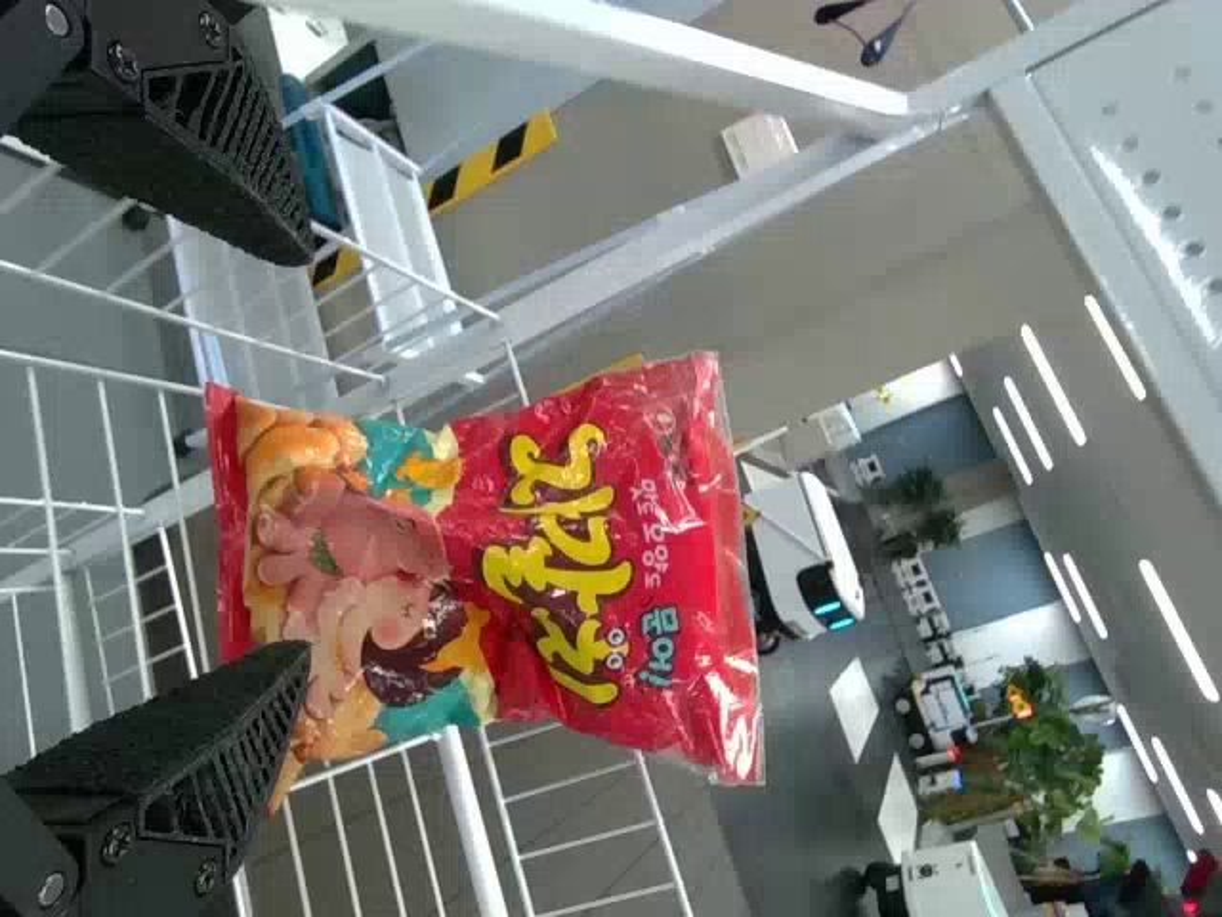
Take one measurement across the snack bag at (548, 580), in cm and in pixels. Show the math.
Physical size ≈ 20.5 cm
Opposite edges: (221, 602), (743, 567)
Size in pixels = √((743 - 221)² + (602 - 567)²) = 523 px
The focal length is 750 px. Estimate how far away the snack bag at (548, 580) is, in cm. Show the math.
Depth = focal length × physical size / size in pixels = 750 × 20.5 / 523 = 29.4 cm
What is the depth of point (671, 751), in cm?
28.5
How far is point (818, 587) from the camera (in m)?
3.640
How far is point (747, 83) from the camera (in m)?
0.262
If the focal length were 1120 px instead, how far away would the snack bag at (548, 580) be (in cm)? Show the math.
Depth = focal length × physical size / size in pixels = 1120 × 20.5 / 523 = 43.9 cm
